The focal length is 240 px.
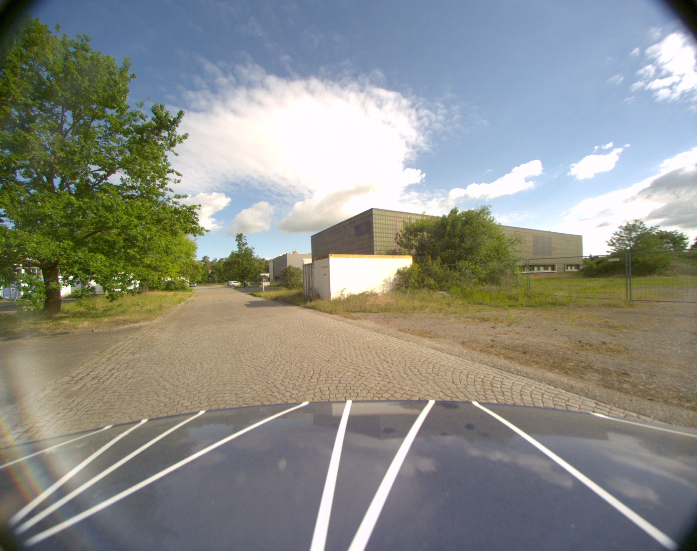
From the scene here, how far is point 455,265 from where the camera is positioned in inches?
715

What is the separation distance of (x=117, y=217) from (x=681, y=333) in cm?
1688

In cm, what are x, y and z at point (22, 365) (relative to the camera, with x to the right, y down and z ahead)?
(-717, 191, 535)

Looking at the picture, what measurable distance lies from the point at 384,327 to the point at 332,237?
3676cm

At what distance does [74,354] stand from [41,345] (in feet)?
8.13

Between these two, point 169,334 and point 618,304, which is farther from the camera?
point 618,304

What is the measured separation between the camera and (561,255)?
190 ft

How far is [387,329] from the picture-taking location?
7.39 m

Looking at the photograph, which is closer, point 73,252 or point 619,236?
point 73,252

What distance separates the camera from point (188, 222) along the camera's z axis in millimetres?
11314

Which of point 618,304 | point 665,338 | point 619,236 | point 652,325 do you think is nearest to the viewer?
point 665,338

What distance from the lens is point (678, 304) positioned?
9.55 metres

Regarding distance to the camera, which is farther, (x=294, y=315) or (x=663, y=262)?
(x=663, y=262)

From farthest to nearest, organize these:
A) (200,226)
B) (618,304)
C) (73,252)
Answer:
(200,226), (618,304), (73,252)

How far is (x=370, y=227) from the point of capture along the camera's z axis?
1291 inches

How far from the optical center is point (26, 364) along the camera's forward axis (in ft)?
17.7

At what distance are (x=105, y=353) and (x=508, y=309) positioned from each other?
43.9 ft

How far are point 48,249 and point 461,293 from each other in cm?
1753

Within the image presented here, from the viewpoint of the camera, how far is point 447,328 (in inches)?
284

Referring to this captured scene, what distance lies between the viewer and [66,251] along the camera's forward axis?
7.38 metres

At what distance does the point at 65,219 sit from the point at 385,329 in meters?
11.0

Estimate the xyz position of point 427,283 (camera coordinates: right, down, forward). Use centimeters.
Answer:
(492, 35, 1548)

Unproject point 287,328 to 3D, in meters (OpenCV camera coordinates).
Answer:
(-2.10, 1.69, 8.24)
